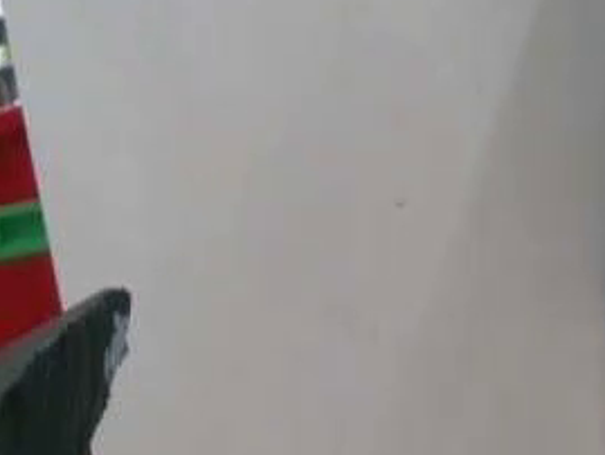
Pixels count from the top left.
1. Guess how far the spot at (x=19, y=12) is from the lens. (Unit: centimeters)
57.0
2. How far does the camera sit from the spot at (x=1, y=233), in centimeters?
74.7
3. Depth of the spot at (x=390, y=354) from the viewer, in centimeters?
56.9
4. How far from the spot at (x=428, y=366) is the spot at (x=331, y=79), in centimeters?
18.1
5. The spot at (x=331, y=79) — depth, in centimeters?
54.6
